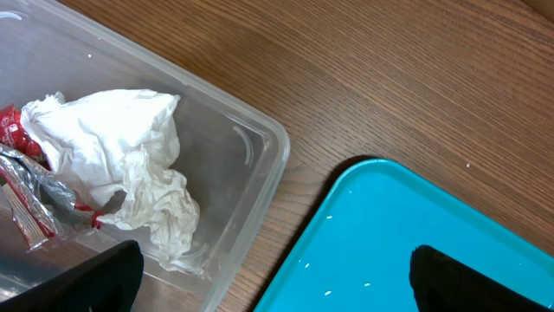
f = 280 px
Under 40cm from my fingertips to the red wrapper at 13,130?
yes

lateral offset of the tub at 260,165 from the gripper fingers? Tell me briefly.
1.6cm left.

40cm forward along the gripper axis — would that still leave it short of the tub at 260,165?
no

